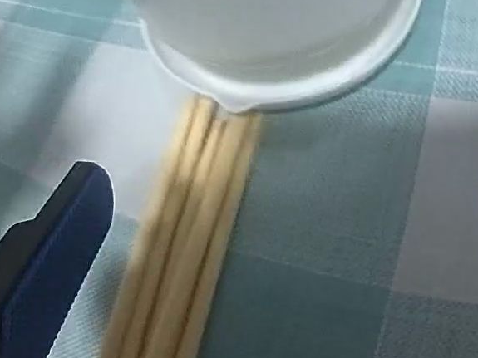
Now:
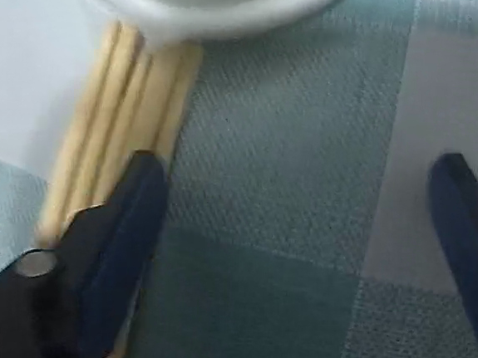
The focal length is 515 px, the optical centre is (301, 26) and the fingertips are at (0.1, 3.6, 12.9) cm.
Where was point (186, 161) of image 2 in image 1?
[251, 204]
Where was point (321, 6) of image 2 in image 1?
[359, 80]
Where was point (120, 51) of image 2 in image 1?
[198, 119]
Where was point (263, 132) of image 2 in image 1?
[312, 180]
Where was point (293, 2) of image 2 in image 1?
[337, 78]
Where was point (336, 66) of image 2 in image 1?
[370, 128]
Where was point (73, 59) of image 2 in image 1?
[157, 124]
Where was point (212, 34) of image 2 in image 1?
[272, 104]
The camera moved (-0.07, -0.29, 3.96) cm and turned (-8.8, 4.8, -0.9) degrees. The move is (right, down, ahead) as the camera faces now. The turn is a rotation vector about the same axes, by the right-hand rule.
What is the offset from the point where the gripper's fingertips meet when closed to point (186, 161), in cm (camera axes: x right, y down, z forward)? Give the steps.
Match in image 1: (251, 204)
Lens distortion: small
Corrected for the turn = (251, 204) rotated by (8.8, -4.8, 0.9) degrees = (208, 120)
Disparity in y = 120 - 161 = -41 px
Pixels from centre = 120 - 26 = 94 px
Depth = (focal length * move down - pixels from centre * move ahead) / disparity = (515 * (-0.29) - 94 * 3.96) / (-41) = (-149.35 - 372.24) / (-41) = -521.59 / (-41) = 12.7 cm
Right of the camera ≈ -3.0 cm
Down from the camera ≈ 3.5 cm
From the fingertips = (right, down, depth) - fingertips = (-3.0, 3.5, 12.7) - (0.1, 3.6, 12.9) = (-3.1, -0.1, -0.2) cm
Would closing now pinch that exact spot? maybe
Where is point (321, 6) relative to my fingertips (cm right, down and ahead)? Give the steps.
Match in image 1: (359, 80)
Lens distortion: small
Corrected for the turn = (359, 80) rotated by (8.8, -4.8, 0.9) degrees = (315, 1)
Disparity in x = 315 - 321 = -6 px, too small to triangulate
Depth ≈ 14.2 cm
Right of the camera = (x - centre x) * depth / focal length = (321 - 301) * 14.2 / 515 = 0.6 cm
Down from the camera = (y - centre y) * depth / focal length = (6 - 26) * 14.2 / 515 = -0.6 cm
From the fingertips = (right, down, depth) - fingertips = (0.6, -0.6, 14.2) - (0.1, 3.6, 12.9) = (0.5, -4.2, 1.3) cm
Would closing now pinch that exact spot? no
